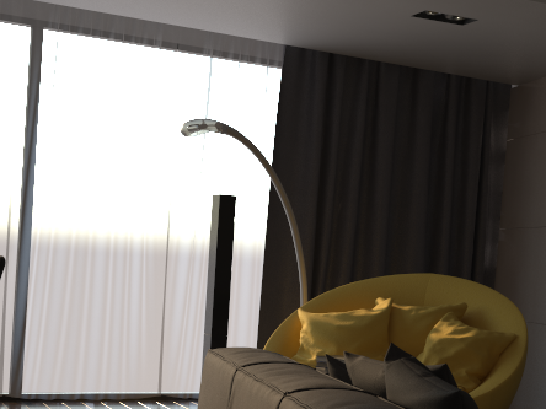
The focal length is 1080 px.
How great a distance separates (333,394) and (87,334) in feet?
16.1

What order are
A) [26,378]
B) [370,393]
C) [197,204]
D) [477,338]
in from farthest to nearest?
[197,204], [26,378], [477,338], [370,393]

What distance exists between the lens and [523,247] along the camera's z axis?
801 cm

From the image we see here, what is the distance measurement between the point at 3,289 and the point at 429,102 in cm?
337

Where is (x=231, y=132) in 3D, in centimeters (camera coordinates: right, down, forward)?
(-23, -41, 618)

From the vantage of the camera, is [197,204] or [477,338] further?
[197,204]

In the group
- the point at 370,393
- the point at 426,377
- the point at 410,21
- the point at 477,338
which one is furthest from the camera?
the point at 410,21

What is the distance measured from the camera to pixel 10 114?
7087mm

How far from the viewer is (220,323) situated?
4.45 meters

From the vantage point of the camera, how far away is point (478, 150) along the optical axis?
8278mm

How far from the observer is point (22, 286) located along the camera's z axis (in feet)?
23.3

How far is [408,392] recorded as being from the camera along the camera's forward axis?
2601 mm

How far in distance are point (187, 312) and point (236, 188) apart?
96 cm

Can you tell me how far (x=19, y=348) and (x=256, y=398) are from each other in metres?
4.31

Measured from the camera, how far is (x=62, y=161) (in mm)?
7293

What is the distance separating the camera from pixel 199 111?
25.2ft

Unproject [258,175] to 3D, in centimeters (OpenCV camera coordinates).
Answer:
(-10, -21, 785)

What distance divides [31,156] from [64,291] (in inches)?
35.8

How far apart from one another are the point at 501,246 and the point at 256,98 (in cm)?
225

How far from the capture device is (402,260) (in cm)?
809

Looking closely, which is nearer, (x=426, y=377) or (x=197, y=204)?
(x=426, y=377)

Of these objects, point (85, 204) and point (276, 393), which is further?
point (85, 204)

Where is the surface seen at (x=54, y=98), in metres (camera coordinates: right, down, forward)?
(-1.43, -0.69, 7.27)
